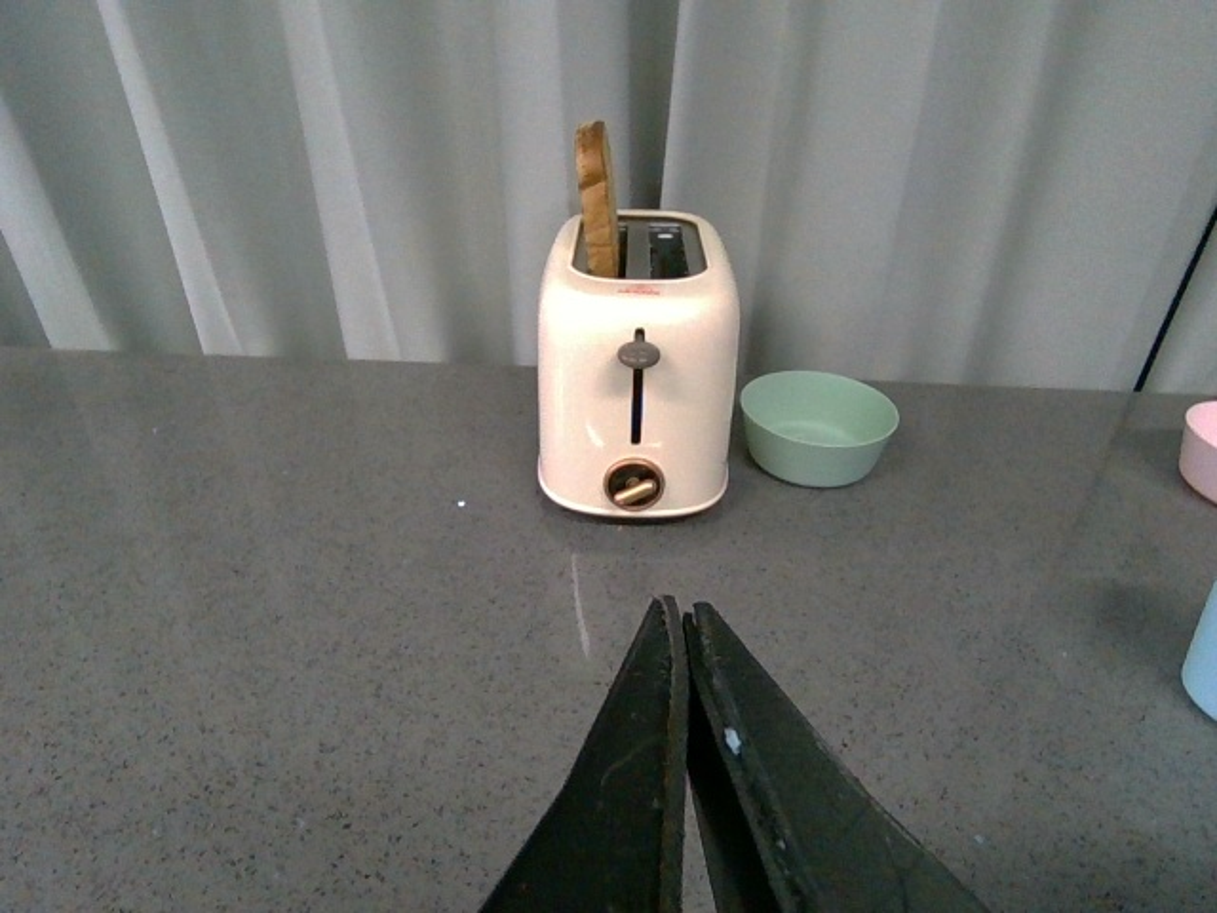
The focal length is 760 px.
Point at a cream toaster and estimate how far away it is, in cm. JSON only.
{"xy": [639, 347], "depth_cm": 43.0}
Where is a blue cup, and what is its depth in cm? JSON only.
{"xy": [1202, 655], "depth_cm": 39.6}
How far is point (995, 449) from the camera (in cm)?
62.6
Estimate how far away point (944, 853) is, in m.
0.329
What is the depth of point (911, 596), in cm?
47.2
